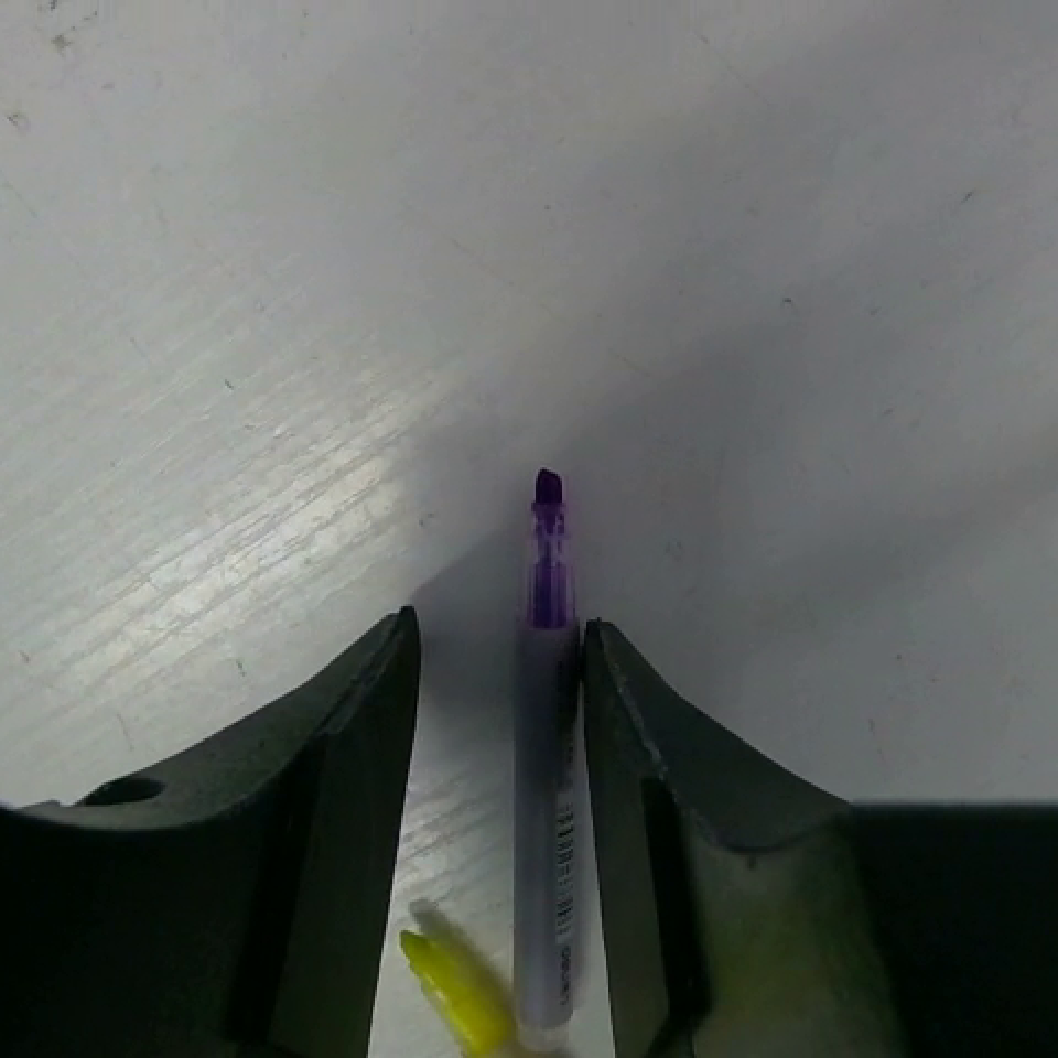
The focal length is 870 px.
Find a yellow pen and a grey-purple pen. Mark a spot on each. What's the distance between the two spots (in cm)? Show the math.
Yellow pen: at (457, 986), depth ≈ 16.0 cm
Grey-purple pen: at (545, 695), depth ≈ 14.8 cm
Gap across the image ≈ 5.9 cm
Depth gap = 16.0 - 14.8 = 1.2 cm
Distance = √(gap across the image² + depth gap²) = √(5.9² + 1.2²) = 6.0 cm
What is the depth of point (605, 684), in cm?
11.8
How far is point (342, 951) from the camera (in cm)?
9.3
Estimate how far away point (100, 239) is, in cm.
14.2
